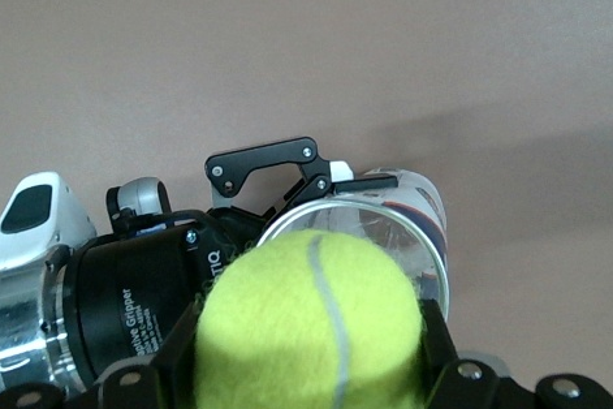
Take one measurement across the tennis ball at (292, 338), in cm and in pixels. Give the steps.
Actual size ≈ 5.9 cm
Opposite edges: (195, 338), (422, 338)
Apparent size = 422 - 195 = 227 px
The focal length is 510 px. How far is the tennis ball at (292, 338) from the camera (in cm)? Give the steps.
Depth = focal length × actual size / apparent size = 510 × 5.9 / 227 = 13.3 cm
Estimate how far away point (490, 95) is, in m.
0.387
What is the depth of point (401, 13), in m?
0.394
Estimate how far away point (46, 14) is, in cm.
45.3
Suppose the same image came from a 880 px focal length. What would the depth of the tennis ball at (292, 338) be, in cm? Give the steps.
Depth = focal length × actual size / apparent size = 880 × 5.9 / 227 = 22.9 cm
